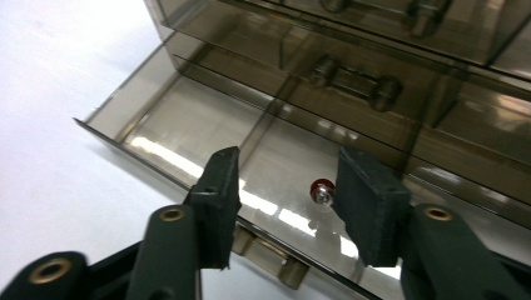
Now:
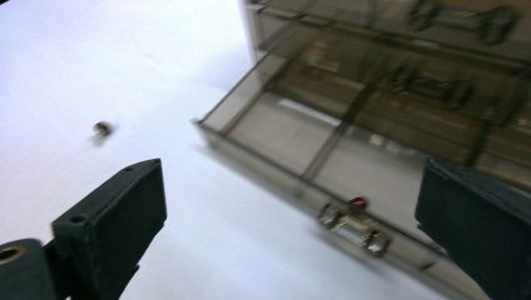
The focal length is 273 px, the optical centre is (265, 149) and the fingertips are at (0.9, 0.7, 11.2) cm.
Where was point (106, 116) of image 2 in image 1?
out of view
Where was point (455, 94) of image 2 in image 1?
[382, 93]
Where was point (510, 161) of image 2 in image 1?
[440, 166]
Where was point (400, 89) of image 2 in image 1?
[323, 83]
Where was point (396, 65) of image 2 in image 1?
[318, 53]
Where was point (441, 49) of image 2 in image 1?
[366, 36]
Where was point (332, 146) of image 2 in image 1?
[256, 143]
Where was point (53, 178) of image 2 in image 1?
out of view
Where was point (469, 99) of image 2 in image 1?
[397, 99]
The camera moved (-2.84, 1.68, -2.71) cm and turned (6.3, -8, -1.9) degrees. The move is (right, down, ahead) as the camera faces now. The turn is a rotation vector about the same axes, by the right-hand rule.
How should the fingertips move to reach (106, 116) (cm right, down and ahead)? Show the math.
Match in image 1: out of view, so can't triangulate
Depth ~ 23.9 cm
Right of the camera = (x - centre x) * depth / focal length = (106 - 265) * 23.9 / 273 = -13.9 cm
Down from the camera = (y - centre y) * depth / focal length = (116 - 149) * 23.9 / 273 = -2.9 cm
From the fingertips = (right, down, depth) - fingertips = (-13.9, -2.9, 23.9) - (0.9, 0.7, 11.2) = (-14.8, -3.6, 12.7) cm
Between the fingers? no
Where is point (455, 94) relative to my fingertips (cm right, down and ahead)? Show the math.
Match in image 1: (382, 93)
Lens distortion: small
With the camera's turn undone = (382, 93) rotated by (-6.3, 8, 1.9) degrees = (429, 126)
Shift in y = 126 - 94 = 32 px
Pixels from centre = 126 - 149 = -23 px
Depth = (focal length * move down - pixels from centre * move ahead) / shift = (273 * 1.68 - (-23) * (-2.71)) / 32 = (458.64 - 62.33) / 32 = 396.31 / 32 = 12.4 cm
Right of the camera = (x - centre x) * depth / focal length = (455 - 265) * 12.4 / 273 = 8.6 cm
Down from the camera = (y - centre y) * depth / focal length = (94 - 149) * 12.4 / 273 = -2.5 cm
From the fingertips = (right, down, depth) - fingertips = (8.6, -2.5, 12.4) - (0.9, 0.7, 11.2) = (7.7, -3.2, 1.2) cm
Between the fingers? no
